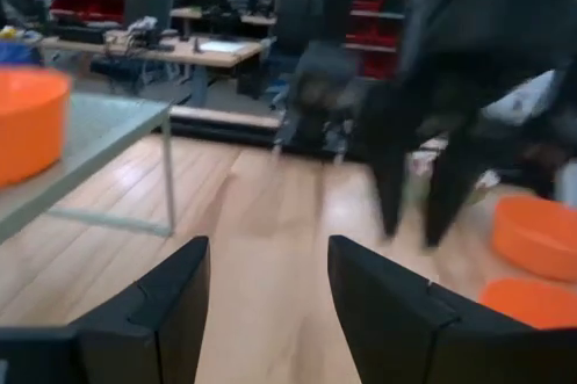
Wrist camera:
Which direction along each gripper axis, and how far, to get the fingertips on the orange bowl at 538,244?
308 mm right, then 133 mm down, then 257 mm forward
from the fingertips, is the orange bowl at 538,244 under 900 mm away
yes
